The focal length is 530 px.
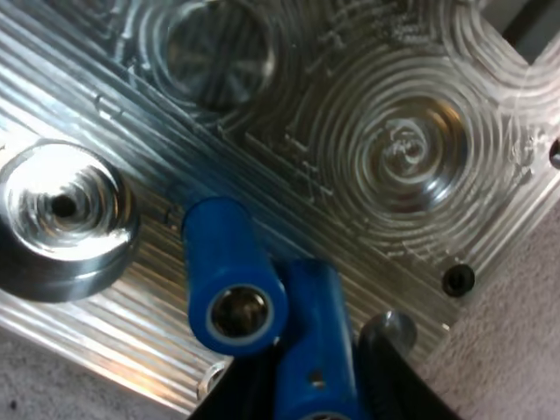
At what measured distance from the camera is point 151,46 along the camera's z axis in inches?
4.74

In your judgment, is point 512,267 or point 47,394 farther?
point 512,267

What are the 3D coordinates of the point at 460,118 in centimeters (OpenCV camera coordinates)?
(4.8, -2.4, 14.2)

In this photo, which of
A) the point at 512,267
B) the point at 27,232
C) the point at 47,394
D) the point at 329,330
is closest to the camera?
the point at 329,330

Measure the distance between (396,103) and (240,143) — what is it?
4.1 cm

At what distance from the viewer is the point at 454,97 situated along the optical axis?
13.9 centimetres

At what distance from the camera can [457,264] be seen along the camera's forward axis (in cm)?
15.6

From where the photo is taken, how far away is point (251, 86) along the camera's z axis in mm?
129

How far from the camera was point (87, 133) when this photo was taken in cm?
12.4

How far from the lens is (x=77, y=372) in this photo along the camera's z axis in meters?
0.198

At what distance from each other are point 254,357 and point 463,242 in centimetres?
8.3

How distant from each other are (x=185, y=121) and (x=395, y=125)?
0.054 m

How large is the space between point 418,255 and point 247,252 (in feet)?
0.216

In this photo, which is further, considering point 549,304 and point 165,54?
point 549,304

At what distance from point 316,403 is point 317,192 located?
66 millimetres

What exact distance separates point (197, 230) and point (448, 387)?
172 mm

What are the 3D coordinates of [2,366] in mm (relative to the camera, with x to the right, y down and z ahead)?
(-98, 56, 191)

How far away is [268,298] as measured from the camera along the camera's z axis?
99 mm

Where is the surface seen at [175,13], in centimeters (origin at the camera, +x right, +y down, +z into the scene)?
(-2.3, -4.3, 11.9)

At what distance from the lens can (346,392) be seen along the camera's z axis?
0.088 meters

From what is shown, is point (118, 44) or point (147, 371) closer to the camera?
point (118, 44)

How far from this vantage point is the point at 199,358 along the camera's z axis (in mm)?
145

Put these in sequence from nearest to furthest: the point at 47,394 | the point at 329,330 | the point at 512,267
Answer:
1. the point at 329,330
2. the point at 47,394
3. the point at 512,267
